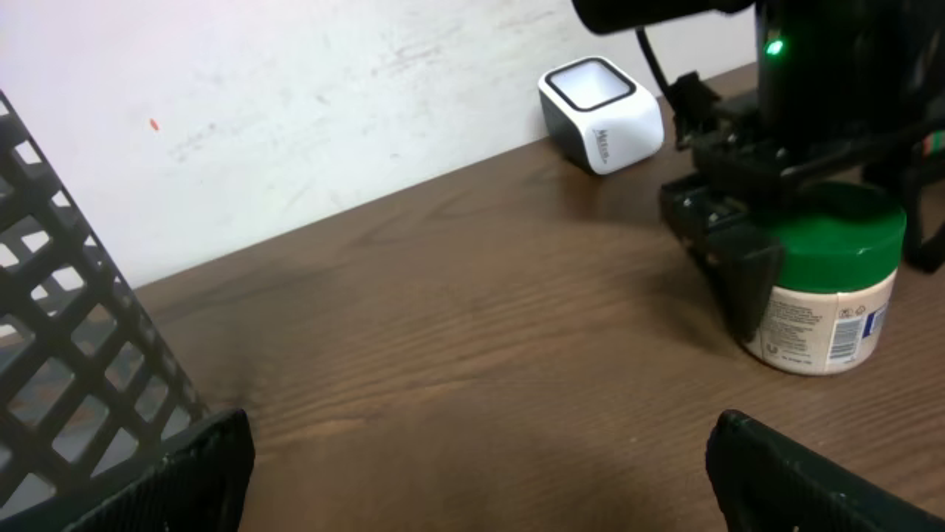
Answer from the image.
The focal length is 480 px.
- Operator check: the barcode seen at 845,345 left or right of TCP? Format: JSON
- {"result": "right"}
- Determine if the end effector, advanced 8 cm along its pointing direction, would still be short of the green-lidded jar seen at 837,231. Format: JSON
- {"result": true}
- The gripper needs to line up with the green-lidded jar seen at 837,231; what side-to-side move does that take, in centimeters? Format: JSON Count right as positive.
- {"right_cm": 16.6}
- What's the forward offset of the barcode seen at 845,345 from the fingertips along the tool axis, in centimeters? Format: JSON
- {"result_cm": 12.7}
